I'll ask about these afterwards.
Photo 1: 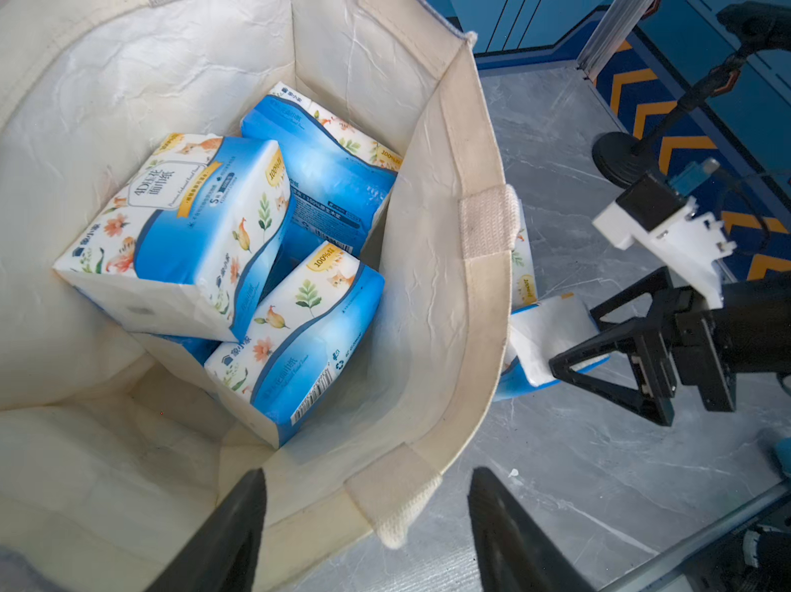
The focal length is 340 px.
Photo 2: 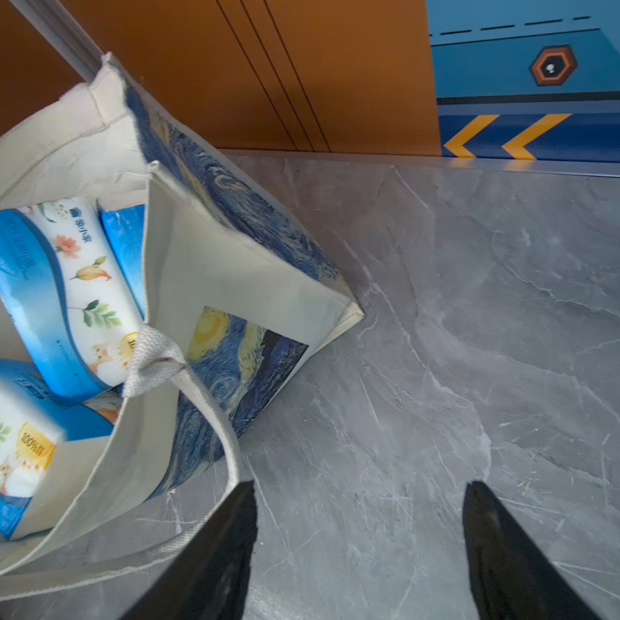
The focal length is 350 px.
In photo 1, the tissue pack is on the left.
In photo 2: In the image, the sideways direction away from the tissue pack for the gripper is right.
